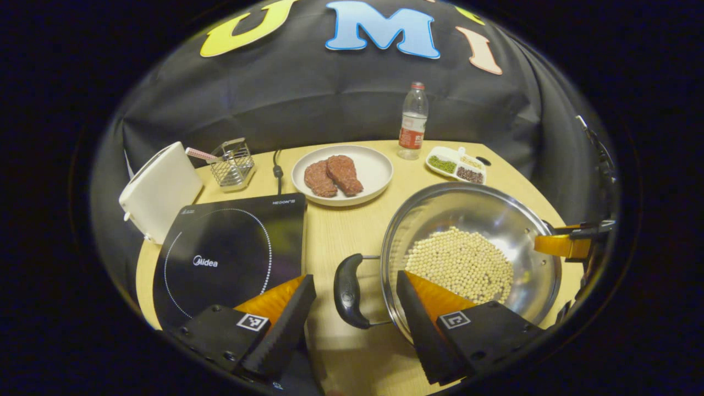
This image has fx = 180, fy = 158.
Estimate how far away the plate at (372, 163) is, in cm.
39.0
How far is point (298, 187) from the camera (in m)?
0.325
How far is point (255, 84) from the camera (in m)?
0.331
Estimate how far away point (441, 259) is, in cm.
20.5
